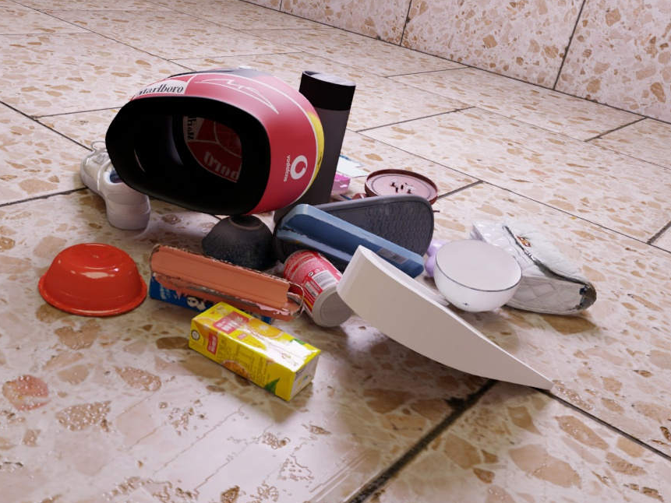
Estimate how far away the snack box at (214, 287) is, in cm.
88.8
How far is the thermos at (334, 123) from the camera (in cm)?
110.2
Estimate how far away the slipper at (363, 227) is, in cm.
104.0
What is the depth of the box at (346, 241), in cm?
95.2
